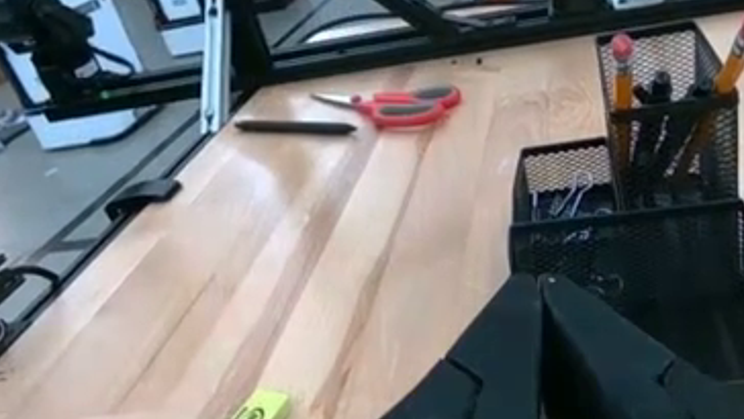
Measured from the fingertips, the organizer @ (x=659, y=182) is 8.3in away.
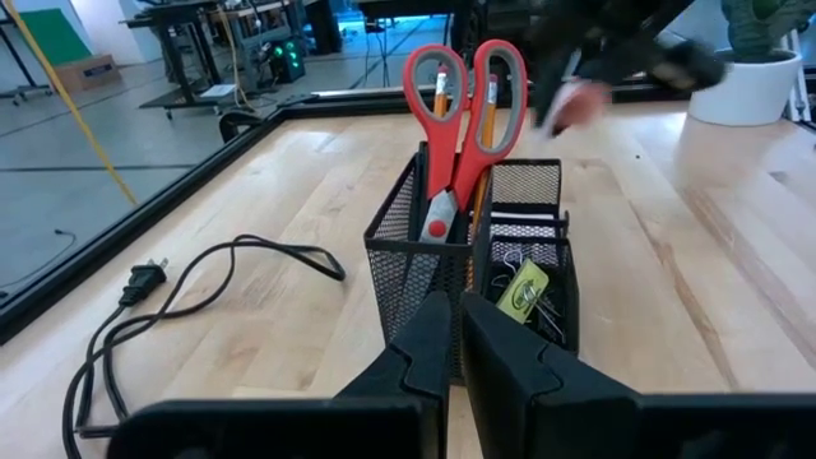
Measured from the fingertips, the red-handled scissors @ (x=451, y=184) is 5.6in away.
